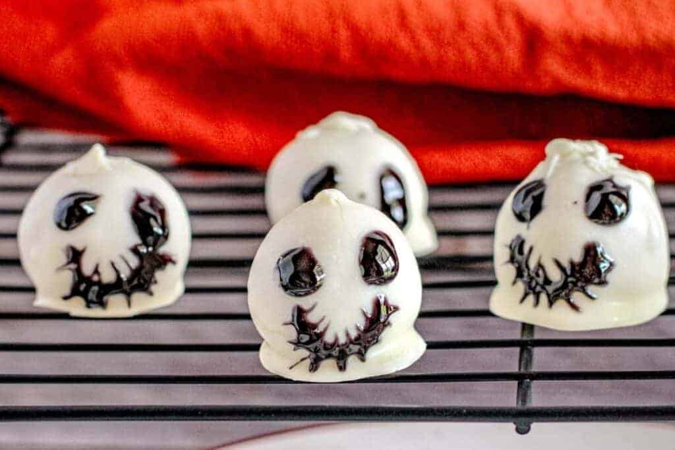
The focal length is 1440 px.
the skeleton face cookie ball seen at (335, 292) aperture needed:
3.5 centimetres.
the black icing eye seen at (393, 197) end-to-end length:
1.4 centimetres.
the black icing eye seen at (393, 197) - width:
0.6 centimetres.
